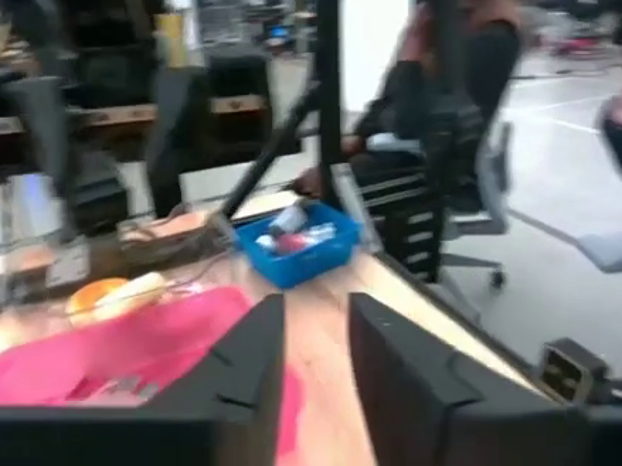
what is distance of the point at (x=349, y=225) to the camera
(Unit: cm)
66.0 cm.
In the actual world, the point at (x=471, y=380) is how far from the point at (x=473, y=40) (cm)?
139.3 cm.
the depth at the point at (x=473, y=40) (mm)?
1279 mm.
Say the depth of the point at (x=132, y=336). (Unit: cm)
47.3 cm.
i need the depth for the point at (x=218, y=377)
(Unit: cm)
6.5 cm.
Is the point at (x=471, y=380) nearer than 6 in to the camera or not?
Yes.
